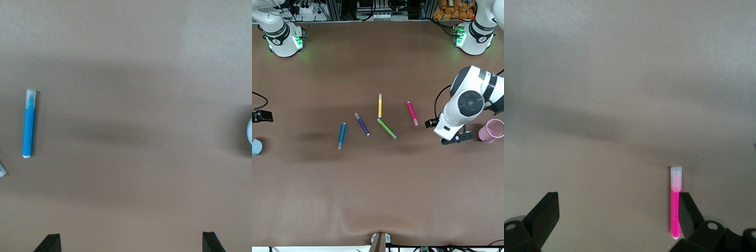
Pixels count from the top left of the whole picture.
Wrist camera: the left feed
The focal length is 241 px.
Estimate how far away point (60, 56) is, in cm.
39.4
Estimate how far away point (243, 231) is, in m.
0.47
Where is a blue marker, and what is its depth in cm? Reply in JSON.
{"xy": [28, 124], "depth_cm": 43.2}
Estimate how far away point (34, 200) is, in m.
0.51
